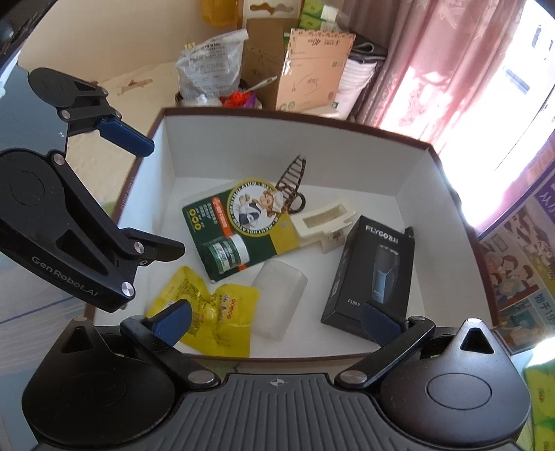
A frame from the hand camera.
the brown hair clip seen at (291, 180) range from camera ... 29.1 cm
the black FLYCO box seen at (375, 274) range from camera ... 25.7 cm
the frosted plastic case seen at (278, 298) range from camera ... 25.9 cm
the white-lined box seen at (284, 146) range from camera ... 29.9 cm
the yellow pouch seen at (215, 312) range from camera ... 23.9 cm
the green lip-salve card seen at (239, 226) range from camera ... 28.5 cm
